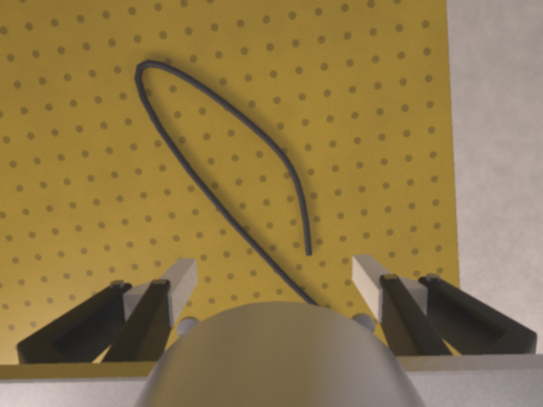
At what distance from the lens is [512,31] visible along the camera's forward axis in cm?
86.2

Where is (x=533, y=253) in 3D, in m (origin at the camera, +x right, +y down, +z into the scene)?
(0.740, 0.140, 0.963)

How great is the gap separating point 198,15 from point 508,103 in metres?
0.938

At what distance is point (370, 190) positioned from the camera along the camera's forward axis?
0.277 m

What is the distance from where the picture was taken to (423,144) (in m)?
0.270

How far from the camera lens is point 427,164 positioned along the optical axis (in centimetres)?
27.3

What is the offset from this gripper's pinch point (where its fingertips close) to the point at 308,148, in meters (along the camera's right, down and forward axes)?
(0.028, -0.074, 0.113)

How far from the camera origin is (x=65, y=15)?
253mm

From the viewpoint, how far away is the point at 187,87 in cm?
26.2

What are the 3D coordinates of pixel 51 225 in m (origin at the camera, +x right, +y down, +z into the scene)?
(-0.182, 0.018, 0.281)

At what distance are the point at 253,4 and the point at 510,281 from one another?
42.22 inches

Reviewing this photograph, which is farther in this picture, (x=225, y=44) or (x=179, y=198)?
(x=179, y=198)

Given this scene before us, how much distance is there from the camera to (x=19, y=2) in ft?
0.826

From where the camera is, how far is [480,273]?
973 millimetres

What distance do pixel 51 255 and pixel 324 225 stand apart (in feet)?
0.754

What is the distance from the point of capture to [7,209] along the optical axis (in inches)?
10.96

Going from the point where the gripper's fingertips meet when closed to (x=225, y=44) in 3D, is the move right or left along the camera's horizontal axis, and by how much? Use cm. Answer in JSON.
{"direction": "left", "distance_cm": 3.6}

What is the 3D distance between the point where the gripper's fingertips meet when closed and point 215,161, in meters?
0.139

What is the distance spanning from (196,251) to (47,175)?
13.3 cm

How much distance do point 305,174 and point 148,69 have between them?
14.6 cm

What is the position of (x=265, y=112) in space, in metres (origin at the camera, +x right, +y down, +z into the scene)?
(-0.005, -0.071, 0.266)

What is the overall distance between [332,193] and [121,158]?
0.562ft
